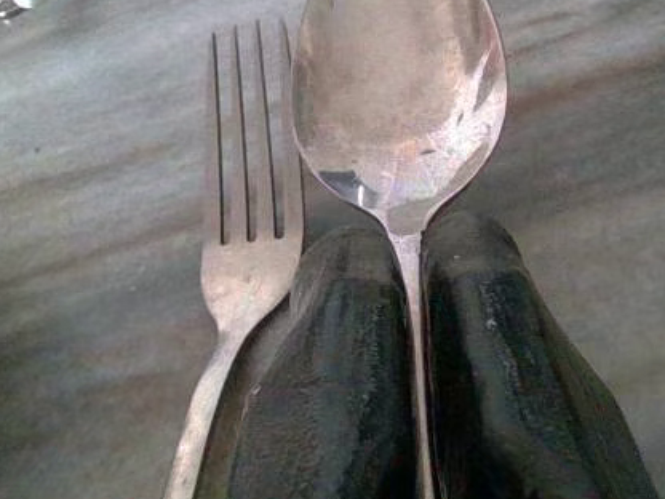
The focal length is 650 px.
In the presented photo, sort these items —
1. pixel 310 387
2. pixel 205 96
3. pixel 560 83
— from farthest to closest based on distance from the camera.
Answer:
pixel 205 96 → pixel 560 83 → pixel 310 387

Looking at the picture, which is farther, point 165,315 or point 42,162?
point 42,162

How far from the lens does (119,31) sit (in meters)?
0.22

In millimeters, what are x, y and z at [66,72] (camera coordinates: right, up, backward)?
(-86, 57, -207)

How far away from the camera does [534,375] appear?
67 millimetres

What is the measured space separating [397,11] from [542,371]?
0.08 m

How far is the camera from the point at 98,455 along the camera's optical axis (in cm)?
10.7

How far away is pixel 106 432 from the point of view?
109 millimetres

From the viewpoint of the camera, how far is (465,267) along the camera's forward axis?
0.284 feet

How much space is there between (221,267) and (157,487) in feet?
0.13

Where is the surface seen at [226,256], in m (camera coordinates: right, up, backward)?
(-0.020, -0.001, -0.125)

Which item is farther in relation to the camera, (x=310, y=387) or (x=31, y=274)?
(x=31, y=274)

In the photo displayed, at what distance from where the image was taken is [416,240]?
109mm

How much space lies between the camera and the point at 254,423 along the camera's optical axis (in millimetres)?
68

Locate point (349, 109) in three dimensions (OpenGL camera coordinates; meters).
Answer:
(0.003, 0.027, -0.122)

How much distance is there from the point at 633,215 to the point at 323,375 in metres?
0.07

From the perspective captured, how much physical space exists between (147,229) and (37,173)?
0.05 meters

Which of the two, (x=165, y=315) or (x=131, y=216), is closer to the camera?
(x=165, y=315)

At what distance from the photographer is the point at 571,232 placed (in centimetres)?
10.6

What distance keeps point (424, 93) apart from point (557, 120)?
0.092 ft

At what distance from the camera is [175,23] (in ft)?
0.68

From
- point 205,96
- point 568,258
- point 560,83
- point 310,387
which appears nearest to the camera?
point 310,387

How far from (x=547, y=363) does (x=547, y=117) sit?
0.231ft
